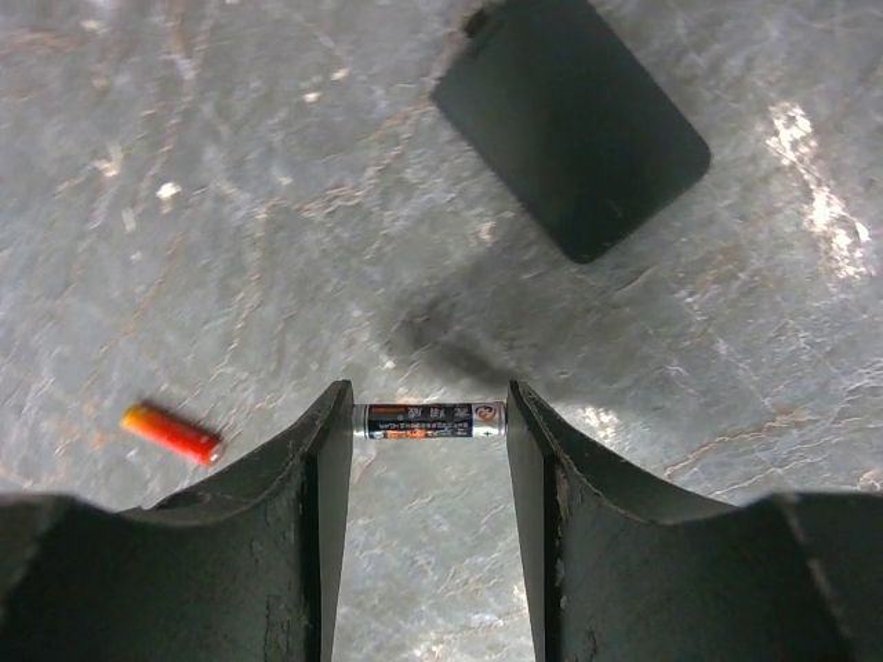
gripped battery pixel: (431, 421)
